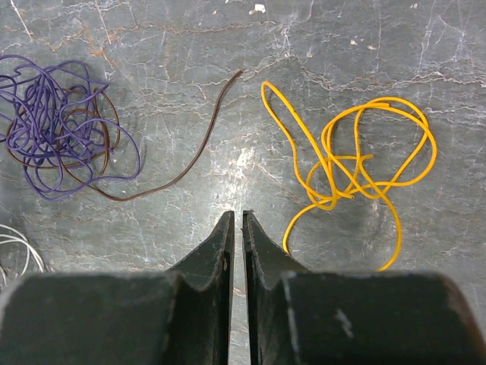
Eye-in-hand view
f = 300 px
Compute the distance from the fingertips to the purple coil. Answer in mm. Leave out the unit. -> 188
